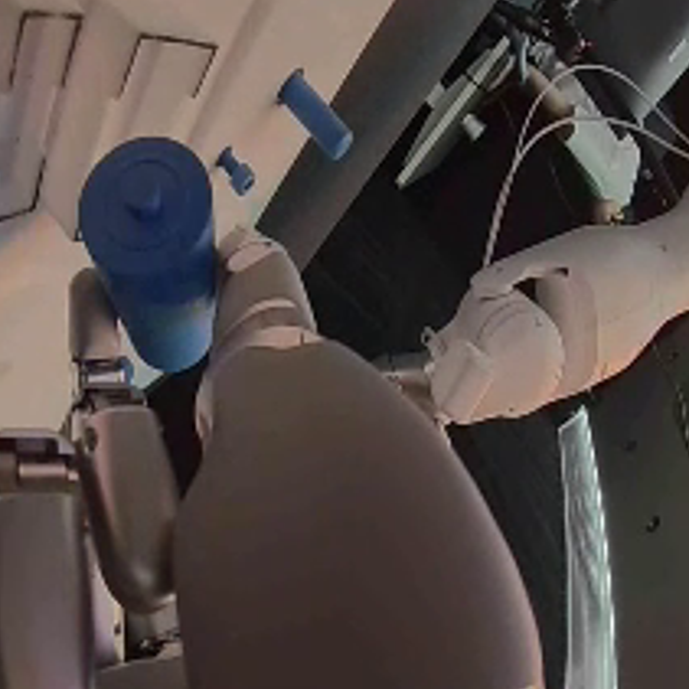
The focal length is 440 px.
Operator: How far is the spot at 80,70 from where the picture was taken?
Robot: 9.2 centimeters.
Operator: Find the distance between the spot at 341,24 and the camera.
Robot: 24.1 centimeters.
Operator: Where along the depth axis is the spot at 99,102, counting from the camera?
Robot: 10.3 centimeters.
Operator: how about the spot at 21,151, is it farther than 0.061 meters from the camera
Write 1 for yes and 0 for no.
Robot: 1
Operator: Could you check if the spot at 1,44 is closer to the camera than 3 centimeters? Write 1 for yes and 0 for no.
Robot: 0
